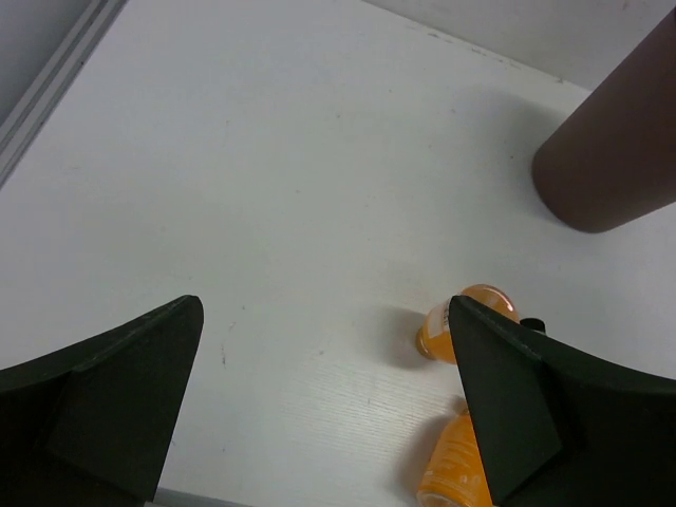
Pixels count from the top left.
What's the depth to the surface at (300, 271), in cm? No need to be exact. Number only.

45

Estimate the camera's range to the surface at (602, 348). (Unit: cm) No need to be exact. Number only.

51

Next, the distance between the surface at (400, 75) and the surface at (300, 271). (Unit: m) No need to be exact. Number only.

0.35

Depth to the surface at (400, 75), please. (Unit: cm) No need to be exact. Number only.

60

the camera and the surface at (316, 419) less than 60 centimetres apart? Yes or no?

yes

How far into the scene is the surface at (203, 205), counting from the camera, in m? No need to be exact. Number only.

0.45

